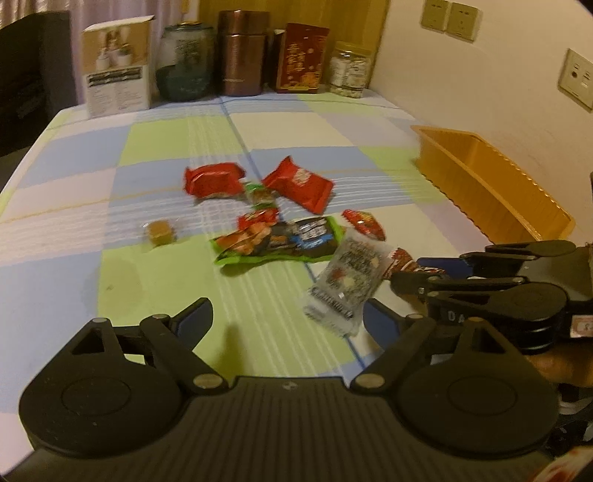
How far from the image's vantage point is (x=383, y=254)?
21.3 centimetres

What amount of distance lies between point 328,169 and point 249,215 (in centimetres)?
15.1

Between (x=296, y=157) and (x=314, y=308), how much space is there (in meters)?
0.235

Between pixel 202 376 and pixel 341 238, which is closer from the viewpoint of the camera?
pixel 202 376

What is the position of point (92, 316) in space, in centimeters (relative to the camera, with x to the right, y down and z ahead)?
(-14.7, 6.1, 16.4)

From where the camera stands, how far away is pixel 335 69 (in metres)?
0.589

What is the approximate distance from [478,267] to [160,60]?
23.28 inches

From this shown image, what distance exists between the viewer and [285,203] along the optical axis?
289mm

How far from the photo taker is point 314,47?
50.9 cm

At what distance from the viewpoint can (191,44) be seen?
409mm

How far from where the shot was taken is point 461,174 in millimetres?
297

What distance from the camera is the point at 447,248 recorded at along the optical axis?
0.887 ft

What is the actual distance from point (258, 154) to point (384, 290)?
24.2cm

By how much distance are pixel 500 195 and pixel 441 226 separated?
22.6 centimetres

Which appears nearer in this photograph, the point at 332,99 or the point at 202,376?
the point at 202,376

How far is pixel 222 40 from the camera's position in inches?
17.65

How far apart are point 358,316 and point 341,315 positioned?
0.013 metres

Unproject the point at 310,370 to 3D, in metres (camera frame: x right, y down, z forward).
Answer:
(0.014, 0.090, 0.168)

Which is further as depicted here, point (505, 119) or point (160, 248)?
point (505, 119)

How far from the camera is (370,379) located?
0.199 ft

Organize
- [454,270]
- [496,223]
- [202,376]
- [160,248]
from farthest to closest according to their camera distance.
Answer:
[496,223], [160,248], [454,270], [202,376]

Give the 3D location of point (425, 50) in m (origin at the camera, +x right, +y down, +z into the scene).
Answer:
(0.336, -0.450, 0.507)

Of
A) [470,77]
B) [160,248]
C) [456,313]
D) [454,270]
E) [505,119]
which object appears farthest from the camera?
[470,77]
